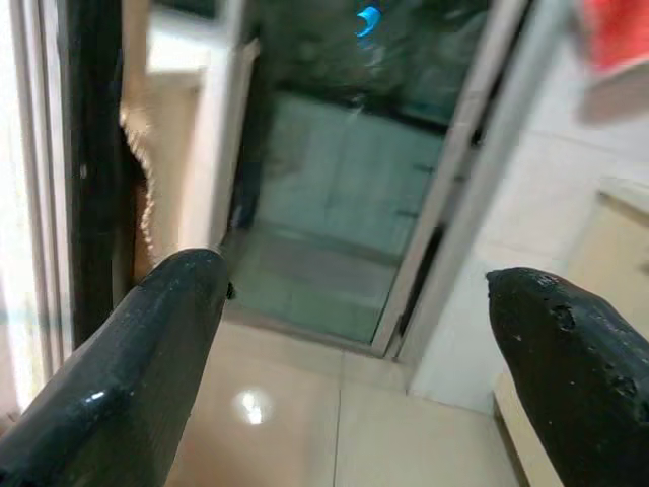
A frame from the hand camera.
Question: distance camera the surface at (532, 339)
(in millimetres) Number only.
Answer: 82

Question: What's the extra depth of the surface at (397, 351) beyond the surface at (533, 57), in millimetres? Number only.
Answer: 457

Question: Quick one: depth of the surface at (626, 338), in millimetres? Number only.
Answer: 66

